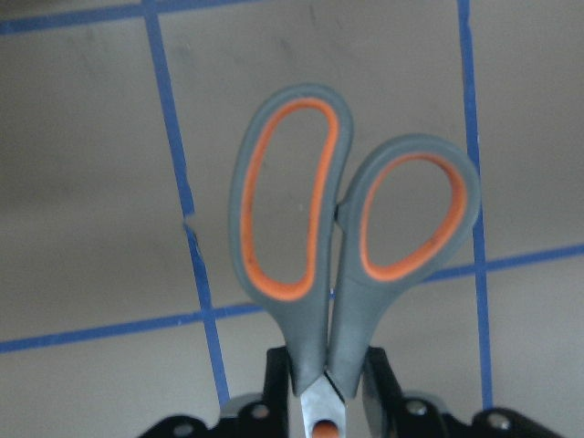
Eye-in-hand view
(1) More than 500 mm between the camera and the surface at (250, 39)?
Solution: no
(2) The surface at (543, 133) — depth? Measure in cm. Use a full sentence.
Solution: Measured from the camera, the surface at (543, 133) is 35.4 cm away.
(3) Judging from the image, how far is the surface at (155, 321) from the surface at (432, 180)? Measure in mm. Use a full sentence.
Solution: A straight line from the surface at (155, 321) to the surface at (432, 180) would be 260 mm long.
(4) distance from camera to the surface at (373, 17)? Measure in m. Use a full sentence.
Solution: The surface at (373, 17) has a depth from the camera of 0.326 m.
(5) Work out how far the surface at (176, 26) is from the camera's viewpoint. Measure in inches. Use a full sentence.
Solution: From the viewpoint of this photo, the surface at (176, 26) is 12.4 in away.
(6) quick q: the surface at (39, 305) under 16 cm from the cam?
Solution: no
